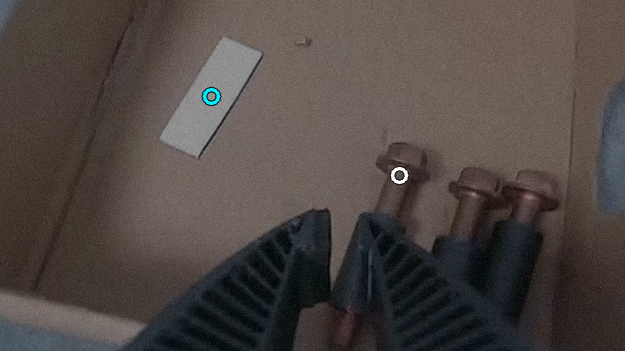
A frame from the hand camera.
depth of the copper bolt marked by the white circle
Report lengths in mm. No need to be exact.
224 millimetres

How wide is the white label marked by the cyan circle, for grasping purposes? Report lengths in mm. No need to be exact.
19 millimetres

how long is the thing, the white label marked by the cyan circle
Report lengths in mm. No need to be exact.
51 millimetres

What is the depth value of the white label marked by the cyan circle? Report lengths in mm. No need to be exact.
240 millimetres

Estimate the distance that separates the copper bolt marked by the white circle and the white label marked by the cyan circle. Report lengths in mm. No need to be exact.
81 millimetres

